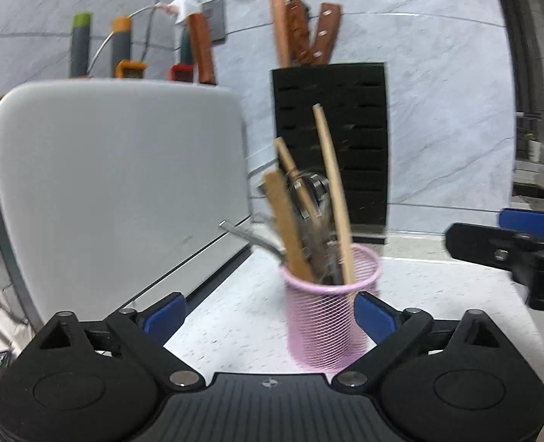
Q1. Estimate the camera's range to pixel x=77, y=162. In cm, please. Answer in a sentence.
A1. The range from the camera to pixel x=77, y=162 is 18.2 centimeters.

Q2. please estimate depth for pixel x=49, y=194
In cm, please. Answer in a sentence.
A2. Looking through the camera, pixel x=49, y=194 is about 16.0 centimeters away.

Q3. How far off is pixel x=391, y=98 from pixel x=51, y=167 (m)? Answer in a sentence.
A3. As the crow flies, pixel x=51, y=167 to pixel x=391, y=98 is 0.420 meters.

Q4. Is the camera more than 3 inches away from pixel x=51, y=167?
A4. Yes.

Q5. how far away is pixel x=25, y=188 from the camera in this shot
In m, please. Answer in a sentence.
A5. The distance from the camera to pixel x=25, y=188 is 0.140 meters.

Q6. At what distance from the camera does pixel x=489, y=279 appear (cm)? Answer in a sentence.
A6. From the viewpoint of this photo, pixel x=489, y=279 is 32.8 centimeters away.

